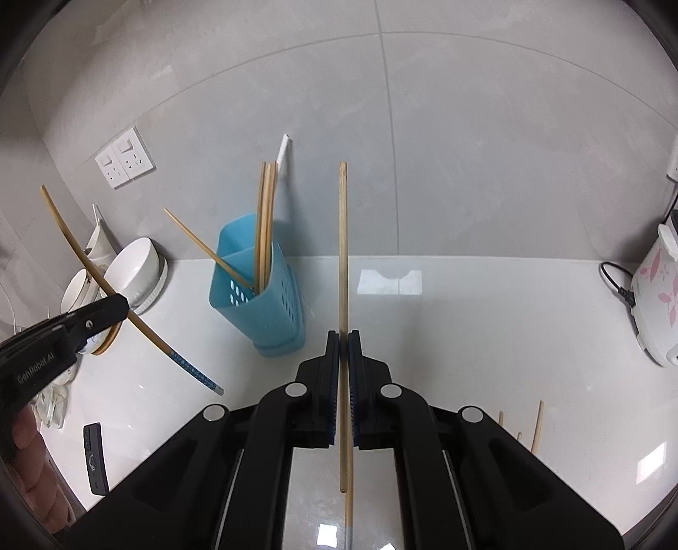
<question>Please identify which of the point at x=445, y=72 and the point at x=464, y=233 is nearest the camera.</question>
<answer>the point at x=445, y=72</answer>
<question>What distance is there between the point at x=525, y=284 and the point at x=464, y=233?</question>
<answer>13.6 cm</answer>
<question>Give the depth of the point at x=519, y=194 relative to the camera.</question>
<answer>29.1 cm</answer>
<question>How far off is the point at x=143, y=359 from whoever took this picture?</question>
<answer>38.1 cm</answer>
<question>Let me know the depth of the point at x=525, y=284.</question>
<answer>35.3 cm</answer>
